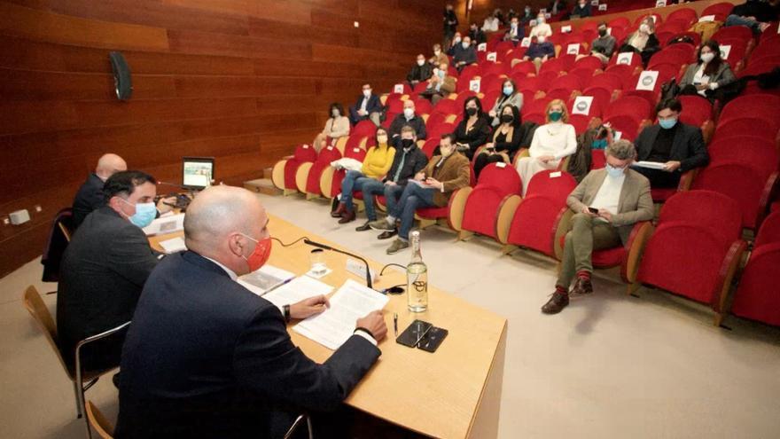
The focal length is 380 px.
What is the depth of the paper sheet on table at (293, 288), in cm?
170.2
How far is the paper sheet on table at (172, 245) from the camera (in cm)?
239.1
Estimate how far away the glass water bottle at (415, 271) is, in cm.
157.4
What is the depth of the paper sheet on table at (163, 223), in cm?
272.7
